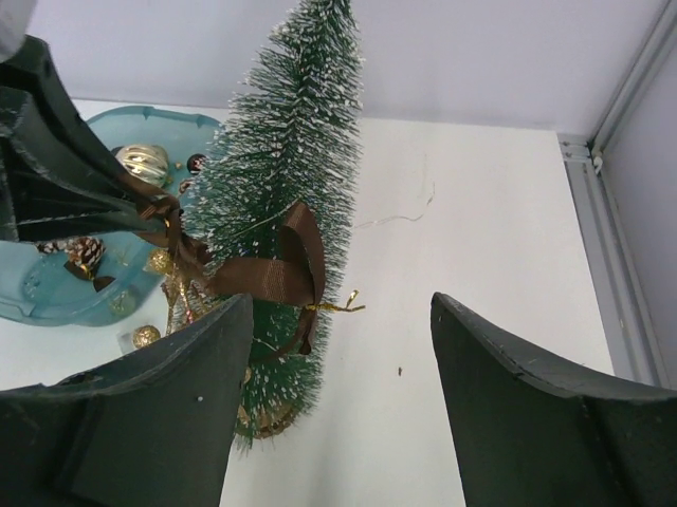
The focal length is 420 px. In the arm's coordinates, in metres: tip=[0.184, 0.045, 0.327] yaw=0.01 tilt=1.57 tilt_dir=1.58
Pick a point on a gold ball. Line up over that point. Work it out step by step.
Gold ball: pixel (144, 335)
Going straight down, the gripper lands at: (359, 481)
Gap right in the image ≈ -0.251 m
Gap up in the image ≈ 0.154 m
Image right, in the arm's axes = (cos(yaw), sin(yaw)) = (cos(0.01), sin(0.01)) = (1.000, 0.010)
Image up, in the arm's axes = (-sin(yaw), cos(yaw)) = (-0.010, 1.000)
Move = gap right × image right + gap up × image up = -0.251 × (1.000, 0.010) + 0.154 × (-0.010, 1.000) = (-0.253, 0.151) m
Goal = tip + move = (0.184, 0.045) + (-0.253, 0.151) = (-0.069, 0.196) m
Distance to move = √((-0.253)² + 0.151²) = 0.295 m
Lined up before moving (within 0.02 m)? 0.295 ≥ 0.02, so no
